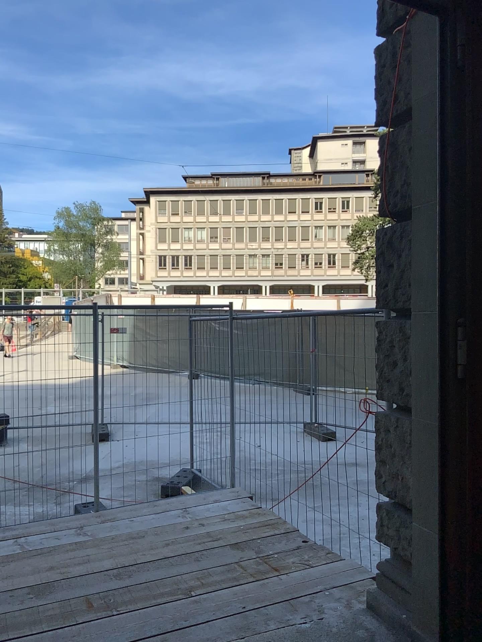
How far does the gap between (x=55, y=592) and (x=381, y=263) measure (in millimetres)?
2670

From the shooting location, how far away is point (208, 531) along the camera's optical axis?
400 centimetres

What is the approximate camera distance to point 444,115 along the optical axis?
6.98ft

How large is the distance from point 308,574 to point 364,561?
4.09 ft

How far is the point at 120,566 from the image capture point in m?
3.45

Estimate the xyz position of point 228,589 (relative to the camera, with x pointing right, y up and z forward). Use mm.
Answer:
(-69, -1642, 3184)

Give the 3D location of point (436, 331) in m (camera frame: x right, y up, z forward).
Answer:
(0.77, -0.07, 2.09)

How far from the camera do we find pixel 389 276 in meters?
2.82

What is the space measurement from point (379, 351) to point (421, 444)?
0.73 meters

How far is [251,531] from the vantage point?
4008 millimetres

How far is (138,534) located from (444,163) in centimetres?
329

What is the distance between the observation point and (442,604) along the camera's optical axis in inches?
84.6

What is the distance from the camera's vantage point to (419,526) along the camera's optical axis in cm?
241

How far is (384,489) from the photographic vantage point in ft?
9.50

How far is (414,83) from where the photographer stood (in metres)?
2.53

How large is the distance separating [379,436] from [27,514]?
3.06 meters

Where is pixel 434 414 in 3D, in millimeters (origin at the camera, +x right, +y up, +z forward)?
(772, -397, 2123)
